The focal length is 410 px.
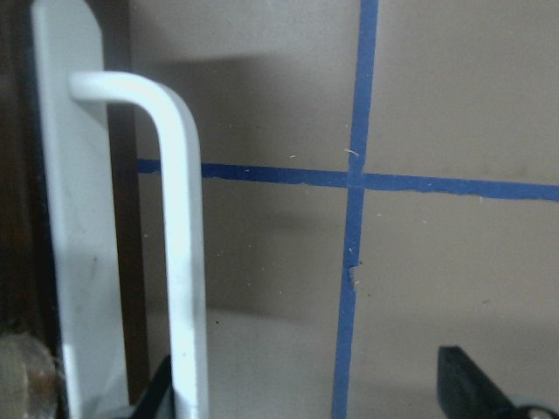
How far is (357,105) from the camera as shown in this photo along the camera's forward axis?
0.240m

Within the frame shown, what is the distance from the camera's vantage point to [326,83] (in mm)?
241

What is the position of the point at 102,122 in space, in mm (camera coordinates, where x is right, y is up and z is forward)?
(-63, 31, 143)

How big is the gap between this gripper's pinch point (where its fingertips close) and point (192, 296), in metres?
0.060

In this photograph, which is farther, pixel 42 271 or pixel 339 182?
pixel 339 182

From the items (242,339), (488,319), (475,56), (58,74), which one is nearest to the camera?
(58,74)

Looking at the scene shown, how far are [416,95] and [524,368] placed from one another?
17.6cm

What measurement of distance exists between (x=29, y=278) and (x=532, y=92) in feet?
0.827

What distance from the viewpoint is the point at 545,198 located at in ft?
0.746

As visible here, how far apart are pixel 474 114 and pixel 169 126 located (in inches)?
7.01

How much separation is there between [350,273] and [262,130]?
10.6 centimetres

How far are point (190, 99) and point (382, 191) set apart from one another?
133 mm

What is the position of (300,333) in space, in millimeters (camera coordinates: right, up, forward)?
(13, -81, 269)

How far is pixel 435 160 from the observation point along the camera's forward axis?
236mm

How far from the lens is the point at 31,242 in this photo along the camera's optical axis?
0.130 m

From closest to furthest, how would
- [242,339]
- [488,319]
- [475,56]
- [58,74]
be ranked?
[58,74] < [475,56] < [488,319] < [242,339]

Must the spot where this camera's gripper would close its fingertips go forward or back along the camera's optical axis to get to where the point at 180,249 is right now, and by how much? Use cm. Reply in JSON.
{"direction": "back", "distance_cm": 3.2}

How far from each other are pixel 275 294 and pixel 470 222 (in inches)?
5.04

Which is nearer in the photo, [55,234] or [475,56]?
[55,234]

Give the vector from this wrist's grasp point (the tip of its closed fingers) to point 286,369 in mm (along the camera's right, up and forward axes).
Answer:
(-9, -50, 115)

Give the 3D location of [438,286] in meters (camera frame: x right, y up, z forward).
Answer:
(0.096, -0.046, 0.246)

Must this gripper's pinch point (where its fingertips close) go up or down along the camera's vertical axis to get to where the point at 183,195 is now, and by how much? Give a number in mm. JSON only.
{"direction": "up", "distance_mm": 63}

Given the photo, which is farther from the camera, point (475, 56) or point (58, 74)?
point (475, 56)

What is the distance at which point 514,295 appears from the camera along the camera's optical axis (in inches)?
9.39

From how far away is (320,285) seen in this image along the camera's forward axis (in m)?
0.261

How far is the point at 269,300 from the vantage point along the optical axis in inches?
10.62

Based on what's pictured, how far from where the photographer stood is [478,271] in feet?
0.790
